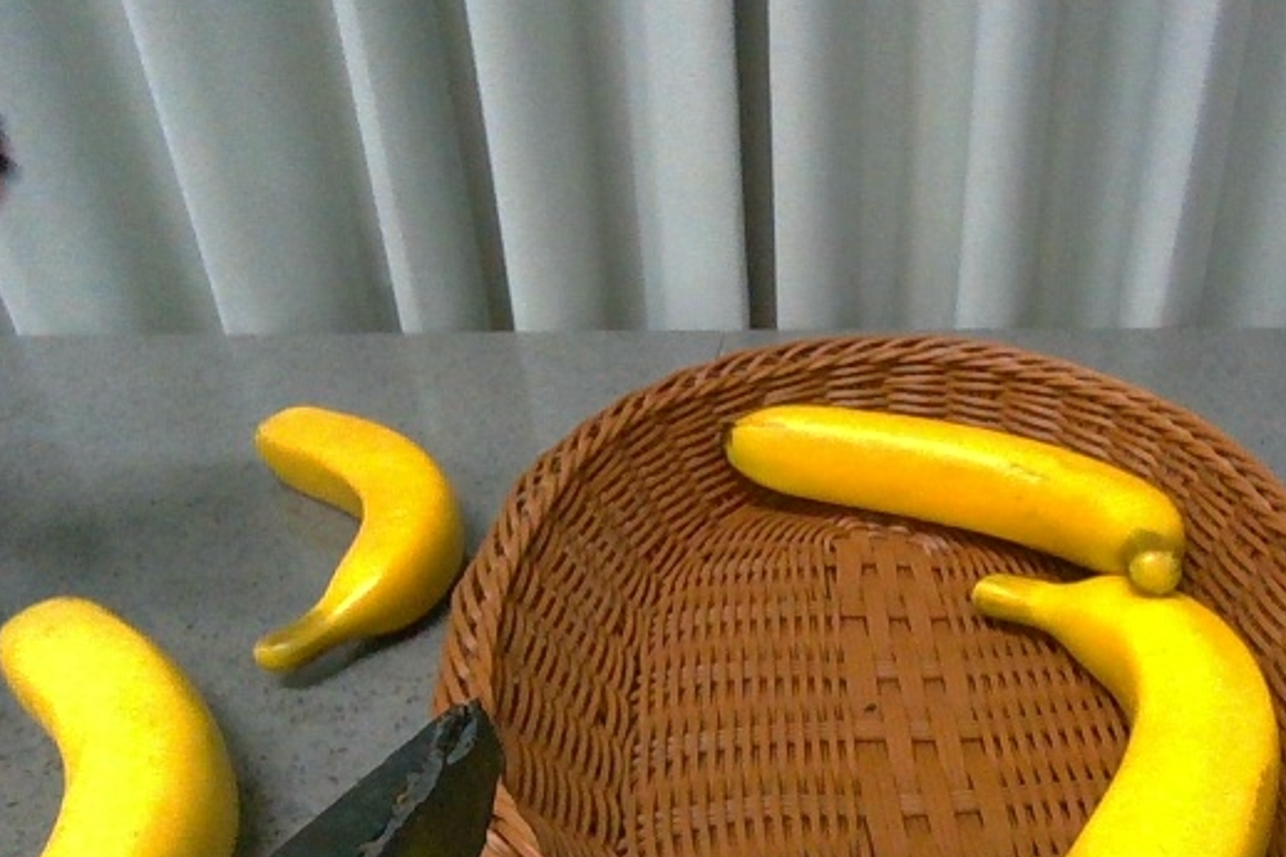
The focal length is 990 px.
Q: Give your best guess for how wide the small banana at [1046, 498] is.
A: 3.7 centimetres
